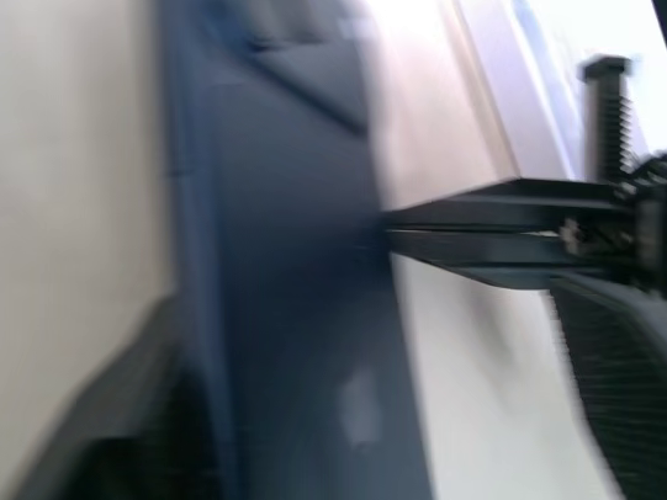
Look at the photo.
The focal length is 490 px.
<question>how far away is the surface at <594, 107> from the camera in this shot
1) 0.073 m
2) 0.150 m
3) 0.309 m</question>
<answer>2</answer>
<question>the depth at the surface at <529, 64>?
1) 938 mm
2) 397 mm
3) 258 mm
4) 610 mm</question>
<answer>3</answer>
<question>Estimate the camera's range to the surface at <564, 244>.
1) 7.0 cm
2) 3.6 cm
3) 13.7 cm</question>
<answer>3</answer>
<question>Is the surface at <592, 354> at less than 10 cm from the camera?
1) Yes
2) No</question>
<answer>1</answer>
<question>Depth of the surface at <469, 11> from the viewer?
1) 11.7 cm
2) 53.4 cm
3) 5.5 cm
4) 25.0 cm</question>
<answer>4</answer>
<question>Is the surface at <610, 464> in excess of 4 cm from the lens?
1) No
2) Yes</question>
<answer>2</answer>
